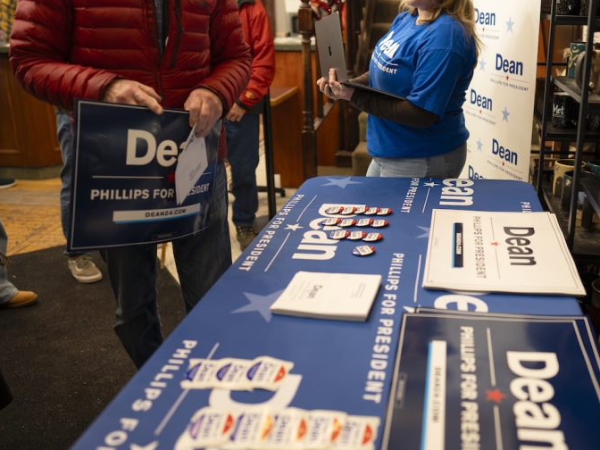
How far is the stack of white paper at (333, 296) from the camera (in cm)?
107.0
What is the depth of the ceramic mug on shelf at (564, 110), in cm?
200.2
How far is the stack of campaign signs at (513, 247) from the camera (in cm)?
124.3
